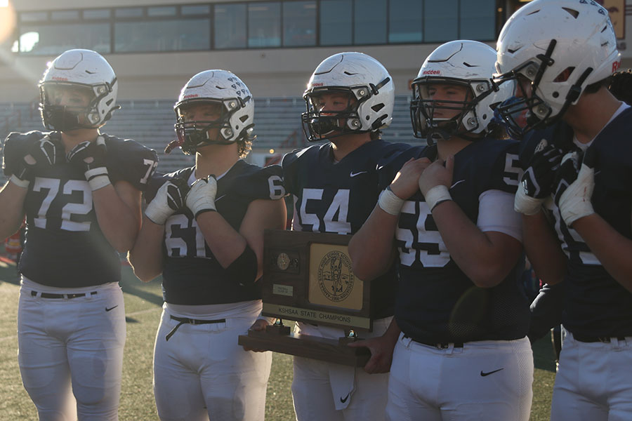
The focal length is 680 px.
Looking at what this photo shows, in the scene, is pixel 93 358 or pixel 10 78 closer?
pixel 93 358

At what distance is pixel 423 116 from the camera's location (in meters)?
2.23

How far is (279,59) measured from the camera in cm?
2056

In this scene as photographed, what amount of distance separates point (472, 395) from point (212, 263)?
1.19 metres

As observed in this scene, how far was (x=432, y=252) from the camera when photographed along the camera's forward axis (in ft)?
7.04

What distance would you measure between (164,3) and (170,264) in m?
20.3

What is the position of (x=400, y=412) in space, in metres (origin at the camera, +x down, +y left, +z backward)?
(0.64, -0.27, -2.15)

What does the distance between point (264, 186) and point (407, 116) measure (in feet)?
60.2

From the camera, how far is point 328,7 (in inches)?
798

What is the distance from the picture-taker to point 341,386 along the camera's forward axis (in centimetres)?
247

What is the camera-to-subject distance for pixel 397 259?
2.39 m

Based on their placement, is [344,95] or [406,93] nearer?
[344,95]

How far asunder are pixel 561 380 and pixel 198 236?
4.87ft

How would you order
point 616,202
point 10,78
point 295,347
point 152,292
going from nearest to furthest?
point 616,202 < point 295,347 < point 152,292 < point 10,78

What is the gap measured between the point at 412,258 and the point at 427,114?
0.47 meters

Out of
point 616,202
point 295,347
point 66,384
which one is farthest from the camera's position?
point 66,384

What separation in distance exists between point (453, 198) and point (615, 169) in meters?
0.49

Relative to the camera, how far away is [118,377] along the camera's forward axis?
9.64 feet

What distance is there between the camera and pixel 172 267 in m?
2.80

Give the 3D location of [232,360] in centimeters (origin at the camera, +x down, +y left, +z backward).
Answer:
(58, 32, -263)

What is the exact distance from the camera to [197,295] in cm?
271

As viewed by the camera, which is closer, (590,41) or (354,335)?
(590,41)

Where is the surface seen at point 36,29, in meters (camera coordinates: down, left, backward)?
(-6.08, 9.37, -22.77)
